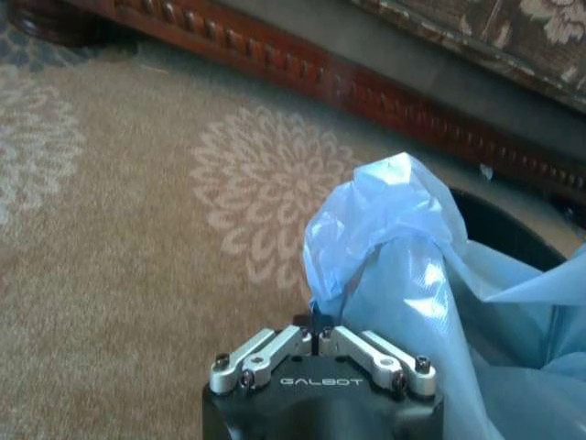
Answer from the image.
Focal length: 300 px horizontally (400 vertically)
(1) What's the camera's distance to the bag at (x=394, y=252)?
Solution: 0.163 metres.
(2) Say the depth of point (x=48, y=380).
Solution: 0.296 metres.
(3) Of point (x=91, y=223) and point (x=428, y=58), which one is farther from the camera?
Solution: Point (x=428, y=58).
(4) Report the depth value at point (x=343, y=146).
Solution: 0.783 metres.
